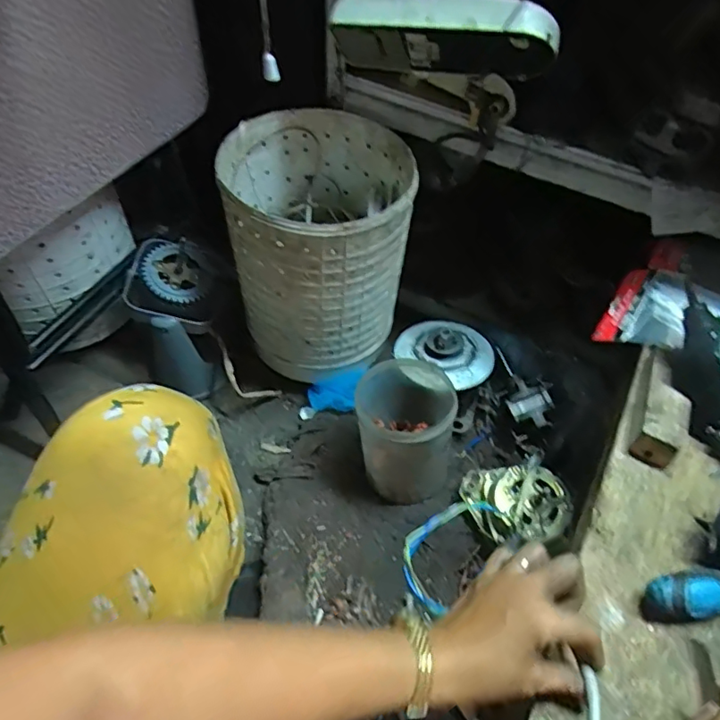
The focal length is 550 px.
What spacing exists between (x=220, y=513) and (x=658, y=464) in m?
0.412

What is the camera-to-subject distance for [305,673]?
0.324 meters

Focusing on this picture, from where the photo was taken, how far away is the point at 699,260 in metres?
0.673

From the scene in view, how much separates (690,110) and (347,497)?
2.156 ft

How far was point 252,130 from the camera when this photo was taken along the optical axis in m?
0.760

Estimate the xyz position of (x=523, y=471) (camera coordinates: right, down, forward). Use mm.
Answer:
(231, 157, 773)

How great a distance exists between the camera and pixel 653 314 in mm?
613

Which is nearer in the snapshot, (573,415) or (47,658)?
(47,658)

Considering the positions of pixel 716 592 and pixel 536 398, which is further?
pixel 536 398

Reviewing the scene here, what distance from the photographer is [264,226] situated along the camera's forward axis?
0.667 meters

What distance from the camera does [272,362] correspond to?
962 millimetres

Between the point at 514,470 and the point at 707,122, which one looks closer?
the point at 707,122

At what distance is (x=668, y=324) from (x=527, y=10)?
0.371 m

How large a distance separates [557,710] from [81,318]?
30.96 inches

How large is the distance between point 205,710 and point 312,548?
1.605ft

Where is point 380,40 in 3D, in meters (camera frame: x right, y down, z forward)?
(0.024, -0.385, 0.661)

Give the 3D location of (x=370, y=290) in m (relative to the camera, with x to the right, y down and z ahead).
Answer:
(0.015, -0.098, 0.776)

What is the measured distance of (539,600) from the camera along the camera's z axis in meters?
0.391

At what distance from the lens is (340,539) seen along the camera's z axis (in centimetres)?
80.6

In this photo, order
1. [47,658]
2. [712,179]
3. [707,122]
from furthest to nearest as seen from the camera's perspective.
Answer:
[712,179] → [707,122] → [47,658]

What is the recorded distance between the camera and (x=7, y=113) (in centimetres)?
59.1

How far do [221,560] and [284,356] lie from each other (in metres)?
0.567

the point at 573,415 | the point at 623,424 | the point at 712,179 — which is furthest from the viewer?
the point at 573,415
